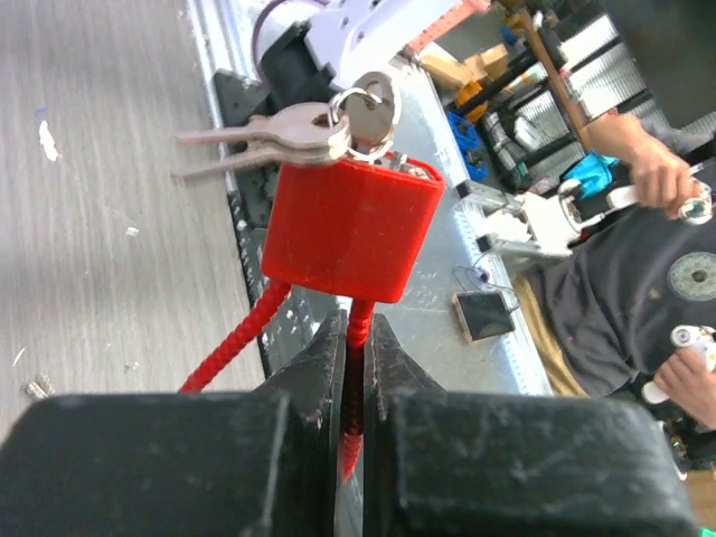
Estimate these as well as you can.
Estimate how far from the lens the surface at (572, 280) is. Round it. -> ~106 centimeters
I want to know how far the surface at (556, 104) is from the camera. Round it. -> ~387 centimeters
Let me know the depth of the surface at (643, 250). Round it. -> ~96 centimeters
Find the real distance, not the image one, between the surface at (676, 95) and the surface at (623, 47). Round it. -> ~62 centimeters
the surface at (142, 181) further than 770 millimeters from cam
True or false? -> False
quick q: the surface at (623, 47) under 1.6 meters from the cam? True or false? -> False
